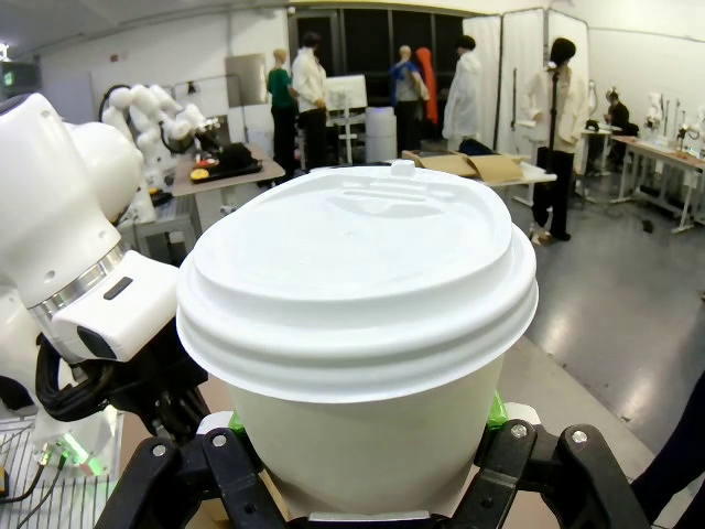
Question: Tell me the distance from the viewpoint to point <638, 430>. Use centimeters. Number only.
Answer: 145

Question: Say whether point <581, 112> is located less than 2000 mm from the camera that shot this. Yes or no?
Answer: No

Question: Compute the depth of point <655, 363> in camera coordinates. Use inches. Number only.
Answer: 71

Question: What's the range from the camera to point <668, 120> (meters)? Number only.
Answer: 3.92

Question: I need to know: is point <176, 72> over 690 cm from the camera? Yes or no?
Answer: No

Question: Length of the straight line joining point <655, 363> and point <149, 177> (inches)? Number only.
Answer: 137

